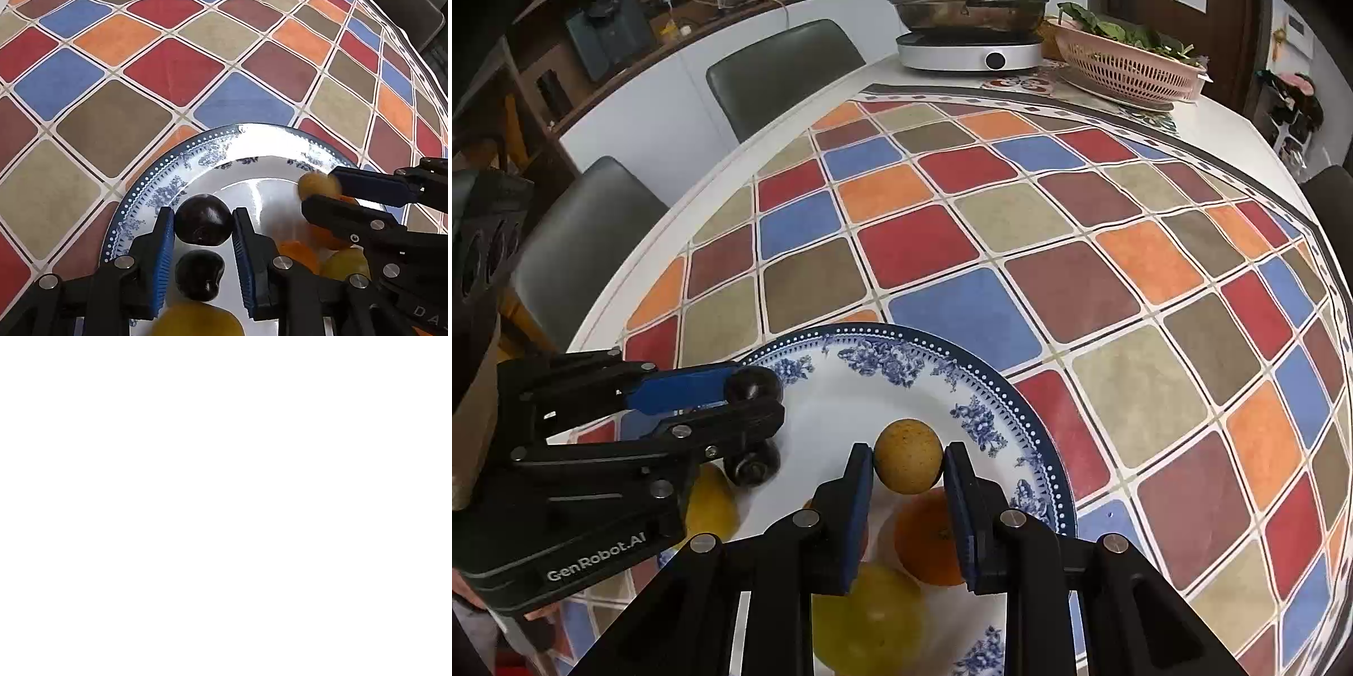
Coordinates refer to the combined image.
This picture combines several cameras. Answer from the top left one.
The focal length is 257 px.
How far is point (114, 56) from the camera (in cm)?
21.4
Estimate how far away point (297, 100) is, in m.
0.224
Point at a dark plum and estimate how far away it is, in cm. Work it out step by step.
Location: (203, 219)
Edge pixels: (202, 245), (206, 193)
Apparent size = √((206 − 202)² + (245 − 193)²) = 52 px
Actual size ≈ 2.4 cm
Depth = focal length × actual size ÷ apparent size = 257 × 2.4 ÷ 52 = 11.9 cm
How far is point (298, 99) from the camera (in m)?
0.224
